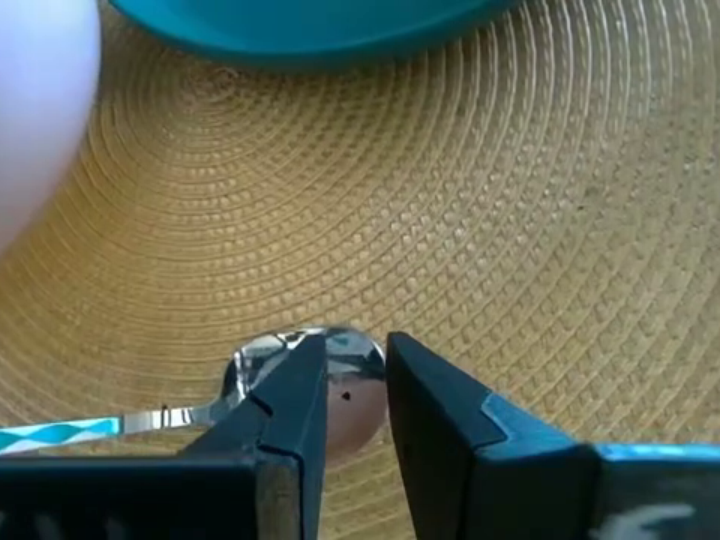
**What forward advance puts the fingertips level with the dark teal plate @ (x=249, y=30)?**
Roughly 8.1 centimeters

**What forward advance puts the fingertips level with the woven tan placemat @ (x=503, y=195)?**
Roughly 4.1 centimeters

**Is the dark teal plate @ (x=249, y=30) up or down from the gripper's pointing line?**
Up

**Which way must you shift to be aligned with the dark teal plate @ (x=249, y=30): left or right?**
Left

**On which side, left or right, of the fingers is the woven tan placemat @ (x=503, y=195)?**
Right

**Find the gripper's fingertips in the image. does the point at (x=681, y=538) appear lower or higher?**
Lower

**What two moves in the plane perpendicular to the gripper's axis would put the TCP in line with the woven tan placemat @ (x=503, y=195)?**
Right: 4.3 centimeters; up: 2.8 centimeters

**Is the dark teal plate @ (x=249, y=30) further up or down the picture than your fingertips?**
Up

